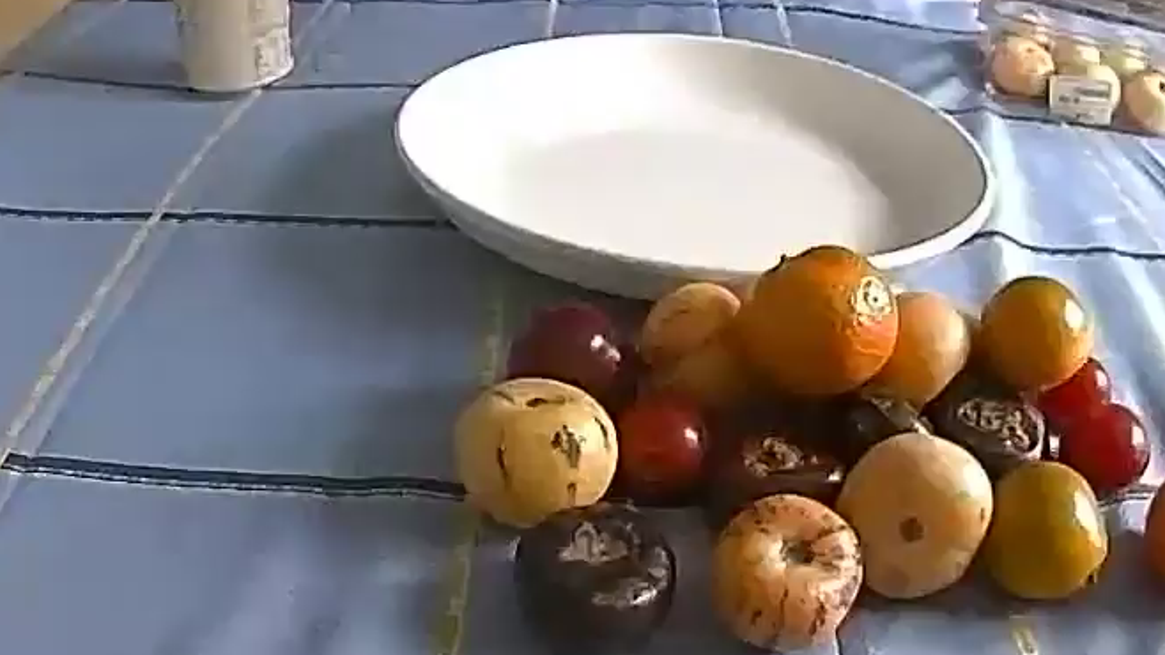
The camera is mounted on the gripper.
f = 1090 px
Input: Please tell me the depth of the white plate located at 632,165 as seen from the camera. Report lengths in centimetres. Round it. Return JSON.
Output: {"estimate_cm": 49}
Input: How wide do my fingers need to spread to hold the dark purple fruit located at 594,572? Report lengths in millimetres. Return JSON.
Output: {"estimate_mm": 41}
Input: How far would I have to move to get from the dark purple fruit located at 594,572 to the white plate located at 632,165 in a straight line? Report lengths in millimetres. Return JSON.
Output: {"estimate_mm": 273}
